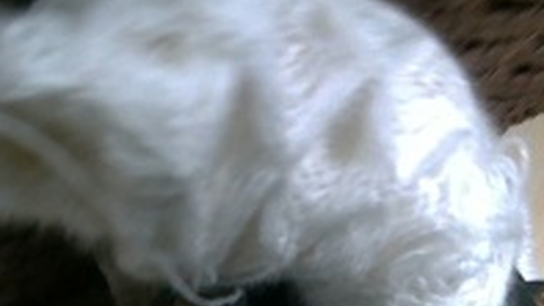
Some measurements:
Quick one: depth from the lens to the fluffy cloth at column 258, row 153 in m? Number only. 0.061
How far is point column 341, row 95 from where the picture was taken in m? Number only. 0.062
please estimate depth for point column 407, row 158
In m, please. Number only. 0.062
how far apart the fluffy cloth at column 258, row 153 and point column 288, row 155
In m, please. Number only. 0.003
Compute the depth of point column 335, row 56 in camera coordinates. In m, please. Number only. 0.062
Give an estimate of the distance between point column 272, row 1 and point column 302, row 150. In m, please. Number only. 0.015
